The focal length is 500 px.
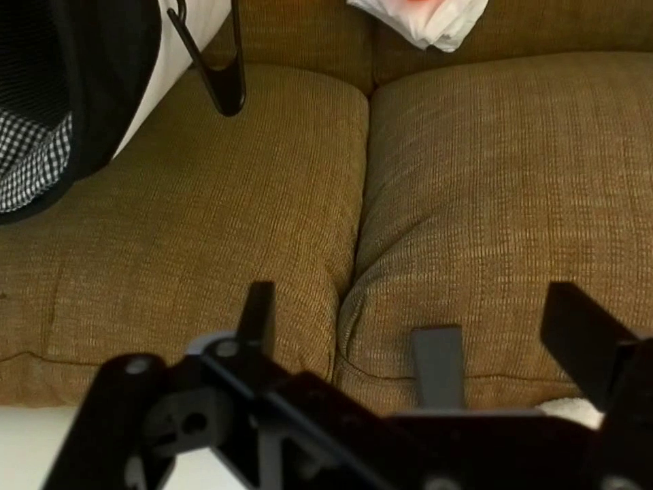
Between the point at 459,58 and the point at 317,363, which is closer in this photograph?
the point at 317,363

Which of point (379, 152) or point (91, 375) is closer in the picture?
point (91, 375)

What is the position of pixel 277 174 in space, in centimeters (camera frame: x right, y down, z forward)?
(-5.7, -8.0, 56.9)

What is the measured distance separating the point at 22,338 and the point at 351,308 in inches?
13.97

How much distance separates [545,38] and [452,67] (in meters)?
0.122

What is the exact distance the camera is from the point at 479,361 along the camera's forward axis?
0.497 metres

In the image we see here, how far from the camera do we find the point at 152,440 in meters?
0.100

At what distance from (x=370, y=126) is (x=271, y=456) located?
62.5 centimetres

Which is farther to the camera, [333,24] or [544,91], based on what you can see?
[333,24]

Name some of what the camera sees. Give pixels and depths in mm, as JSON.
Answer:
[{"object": "remote", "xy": [440, 361], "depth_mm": 484}]

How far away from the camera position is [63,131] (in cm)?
37.6

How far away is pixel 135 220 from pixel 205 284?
0.109 m

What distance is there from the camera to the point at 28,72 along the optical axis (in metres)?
0.568

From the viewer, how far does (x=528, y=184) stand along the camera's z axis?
0.525 m

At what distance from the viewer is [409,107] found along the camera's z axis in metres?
0.646

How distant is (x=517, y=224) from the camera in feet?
1.660

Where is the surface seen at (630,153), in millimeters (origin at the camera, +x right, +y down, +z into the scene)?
(313, -94, 525)

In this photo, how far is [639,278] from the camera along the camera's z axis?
47.2cm
